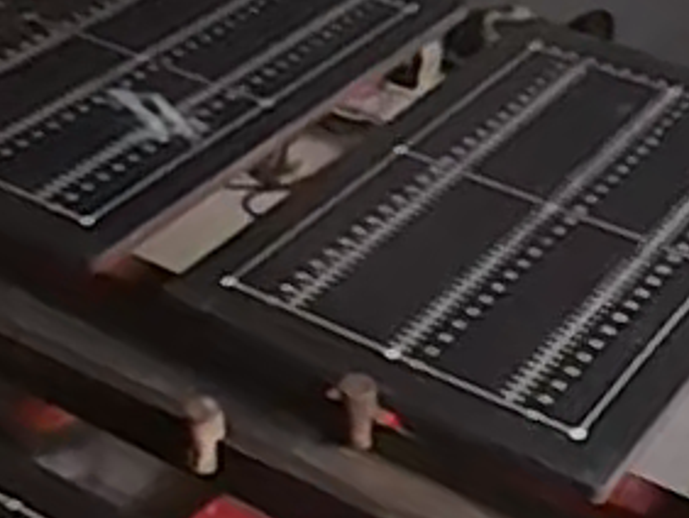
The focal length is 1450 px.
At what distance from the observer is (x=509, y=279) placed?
1.25 metres

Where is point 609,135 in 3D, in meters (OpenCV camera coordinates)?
(0.262, -0.122, 1.430)

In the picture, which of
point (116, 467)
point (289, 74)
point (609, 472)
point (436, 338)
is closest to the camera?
point (609, 472)

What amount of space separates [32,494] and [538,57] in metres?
0.80

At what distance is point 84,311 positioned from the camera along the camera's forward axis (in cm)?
126.0

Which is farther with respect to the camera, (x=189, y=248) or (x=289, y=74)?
(x=289, y=74)

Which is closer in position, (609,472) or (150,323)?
(609,472)

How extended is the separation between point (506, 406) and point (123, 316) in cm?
35.5

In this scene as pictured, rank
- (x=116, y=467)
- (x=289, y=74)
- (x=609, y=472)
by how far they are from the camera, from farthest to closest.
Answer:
(x=116, y=467) → (x=289, y=74) → (x=609, y=472)

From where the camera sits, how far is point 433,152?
1.40 m

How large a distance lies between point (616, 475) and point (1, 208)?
63.3 cm

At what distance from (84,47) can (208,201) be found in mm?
374

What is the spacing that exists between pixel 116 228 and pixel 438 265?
31.0 cm

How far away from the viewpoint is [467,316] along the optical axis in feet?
3.92

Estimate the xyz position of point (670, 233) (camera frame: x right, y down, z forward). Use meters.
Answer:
(0.292, -0.023, 1.286)

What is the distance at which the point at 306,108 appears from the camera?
59.74 inches

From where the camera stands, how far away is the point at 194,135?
1445mm

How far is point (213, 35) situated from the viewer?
166.8 cm

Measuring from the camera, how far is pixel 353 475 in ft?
3.36

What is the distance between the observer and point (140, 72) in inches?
61.91

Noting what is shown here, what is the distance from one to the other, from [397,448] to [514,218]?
337mm

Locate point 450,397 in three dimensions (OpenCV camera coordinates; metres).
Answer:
(0.080, 0.104, 1.085)

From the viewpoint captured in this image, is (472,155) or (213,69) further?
(213,69)
